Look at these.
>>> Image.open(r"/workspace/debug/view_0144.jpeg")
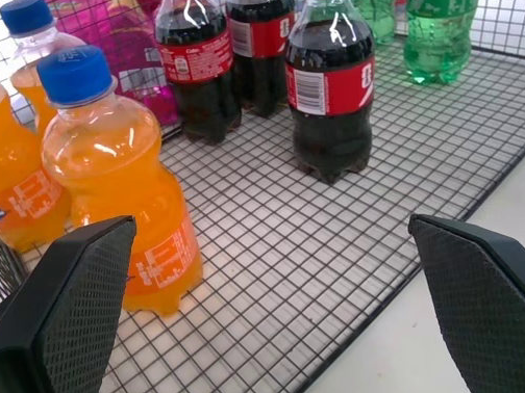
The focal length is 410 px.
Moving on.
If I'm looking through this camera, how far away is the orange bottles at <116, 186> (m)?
0.186

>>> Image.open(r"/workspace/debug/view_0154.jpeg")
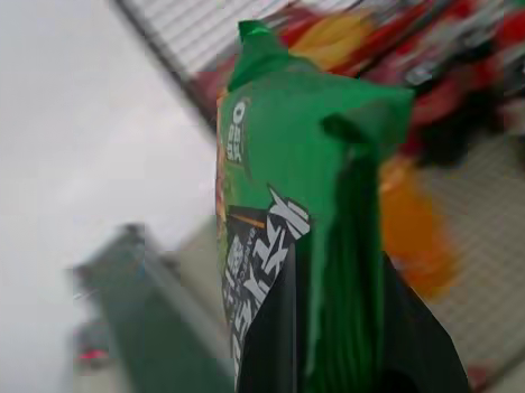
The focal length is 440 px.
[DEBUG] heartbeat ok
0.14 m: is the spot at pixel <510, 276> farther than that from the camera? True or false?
true

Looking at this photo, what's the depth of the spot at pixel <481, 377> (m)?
0.288

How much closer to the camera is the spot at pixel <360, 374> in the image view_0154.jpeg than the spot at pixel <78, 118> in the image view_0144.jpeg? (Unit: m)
0.109

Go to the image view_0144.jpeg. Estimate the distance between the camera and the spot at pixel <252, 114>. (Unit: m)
0.416

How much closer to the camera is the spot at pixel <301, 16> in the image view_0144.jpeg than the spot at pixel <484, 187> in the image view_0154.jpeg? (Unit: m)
0.142

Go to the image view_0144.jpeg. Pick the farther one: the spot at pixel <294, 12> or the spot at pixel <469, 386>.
spot at pixel <294, 12>

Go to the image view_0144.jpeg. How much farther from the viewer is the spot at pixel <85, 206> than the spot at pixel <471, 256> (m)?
0.113

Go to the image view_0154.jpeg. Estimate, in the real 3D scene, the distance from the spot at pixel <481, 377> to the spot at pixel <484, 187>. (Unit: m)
0.192

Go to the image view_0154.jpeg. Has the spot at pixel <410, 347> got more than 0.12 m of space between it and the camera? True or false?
false

